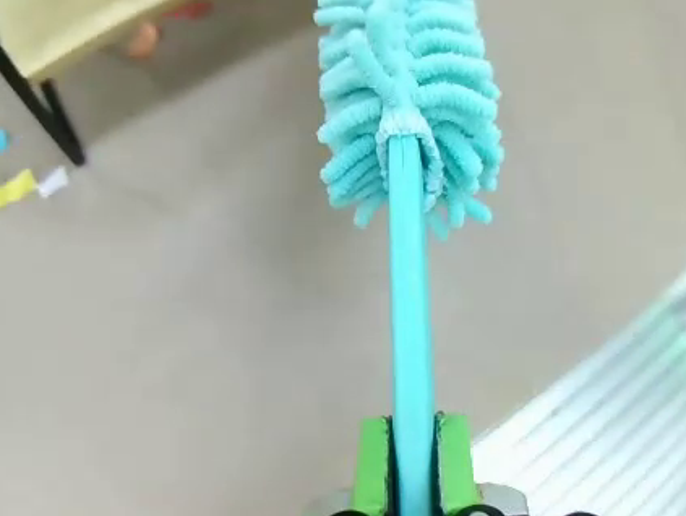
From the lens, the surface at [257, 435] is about 0.467 meters away.
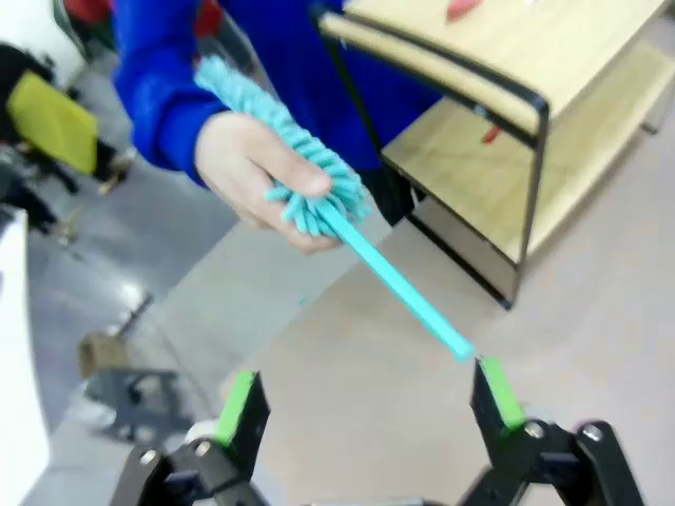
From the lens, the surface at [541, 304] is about 0.442 meters away.
